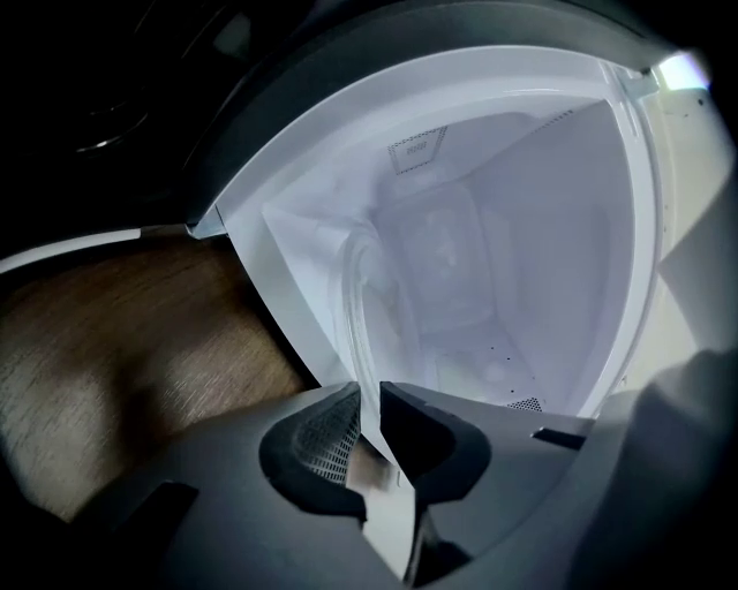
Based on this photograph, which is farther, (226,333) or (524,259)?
(524,259)

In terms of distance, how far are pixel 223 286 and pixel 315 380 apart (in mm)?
101

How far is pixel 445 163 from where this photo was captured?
19.0 centimetres

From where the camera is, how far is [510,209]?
0.18 m

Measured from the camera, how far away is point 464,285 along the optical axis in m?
0.31

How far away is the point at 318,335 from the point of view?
0.09 m

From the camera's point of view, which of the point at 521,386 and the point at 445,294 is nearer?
the point at 521,386

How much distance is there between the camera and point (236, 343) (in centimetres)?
8.7

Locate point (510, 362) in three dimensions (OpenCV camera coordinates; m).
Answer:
(0.219, 0.100, 0.216)

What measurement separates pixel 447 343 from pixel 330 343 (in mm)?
290

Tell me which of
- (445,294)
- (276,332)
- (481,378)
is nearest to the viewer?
(276,332)

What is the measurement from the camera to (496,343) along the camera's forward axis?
0.845 ft

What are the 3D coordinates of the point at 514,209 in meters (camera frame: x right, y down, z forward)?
(0.189, -0.115, 0.171)

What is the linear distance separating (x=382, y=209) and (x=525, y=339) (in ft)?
1.03

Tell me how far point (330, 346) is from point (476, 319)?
0.33 m

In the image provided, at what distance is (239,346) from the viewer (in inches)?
3.45

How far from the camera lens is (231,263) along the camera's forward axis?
94mm
